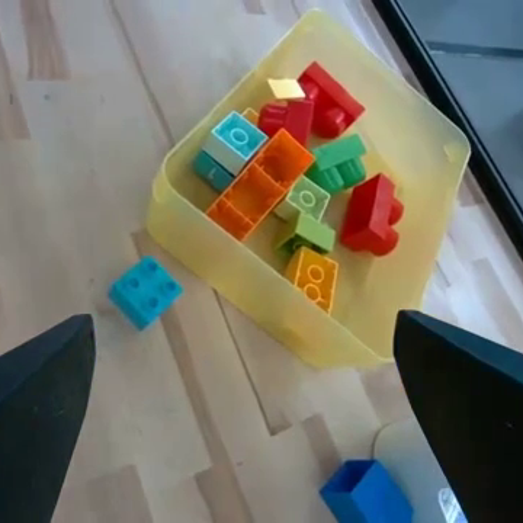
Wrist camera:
What's the spacing between the jaw tips and the yellow bin at (427, 146) (mm)? A rough figure will do. Reply in plain English.
=> I estimate 395 millimeters.
